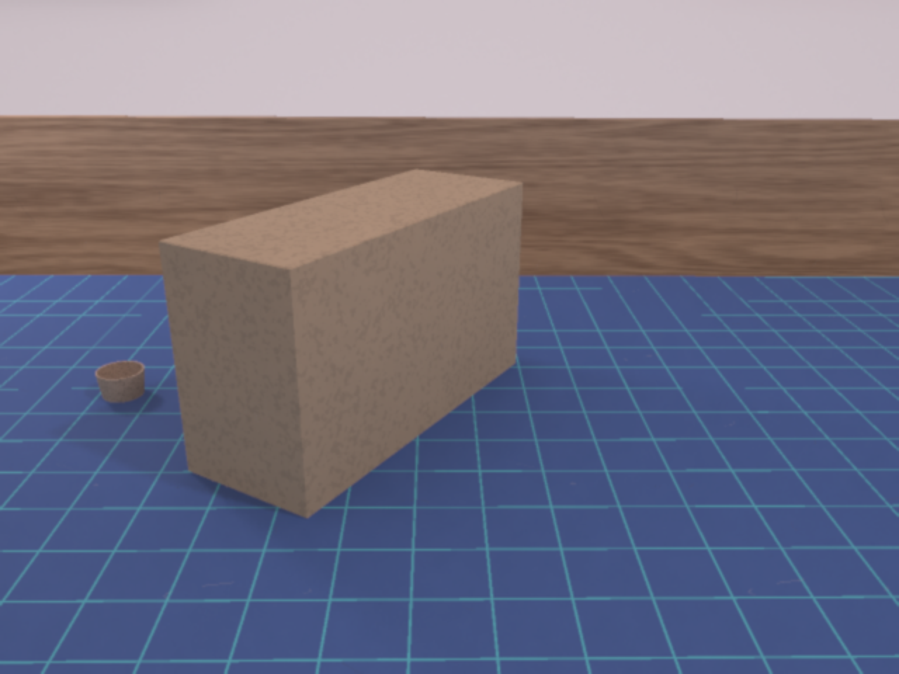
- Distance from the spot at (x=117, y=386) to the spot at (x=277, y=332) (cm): 22.4 centimetres
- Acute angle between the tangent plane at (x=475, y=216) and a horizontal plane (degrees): 90°
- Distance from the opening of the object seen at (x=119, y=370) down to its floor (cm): 1.4 centimetres
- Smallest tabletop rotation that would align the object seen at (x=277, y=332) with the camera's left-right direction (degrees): 58°
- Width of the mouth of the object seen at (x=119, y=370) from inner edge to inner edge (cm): 3.2 centimetres
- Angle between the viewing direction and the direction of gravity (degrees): 68°
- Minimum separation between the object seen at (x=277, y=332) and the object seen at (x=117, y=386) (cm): 10.8 centimetres
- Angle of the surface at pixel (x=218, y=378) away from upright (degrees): 0°
